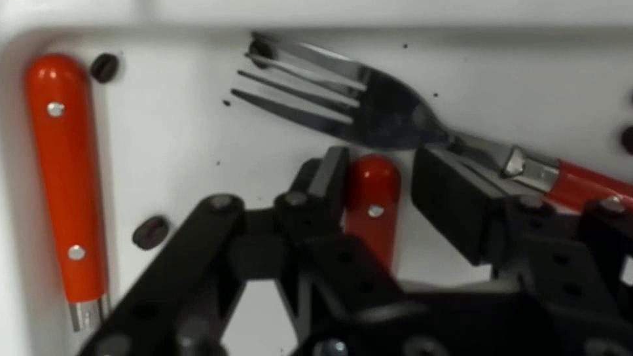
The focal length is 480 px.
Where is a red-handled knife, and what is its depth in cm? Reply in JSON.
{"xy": [64, 180], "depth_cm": 15.0}
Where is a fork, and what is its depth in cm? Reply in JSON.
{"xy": [394, 110], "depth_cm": 15.3}
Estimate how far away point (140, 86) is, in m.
0.154
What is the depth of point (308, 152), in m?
0.160
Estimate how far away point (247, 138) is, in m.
0.159
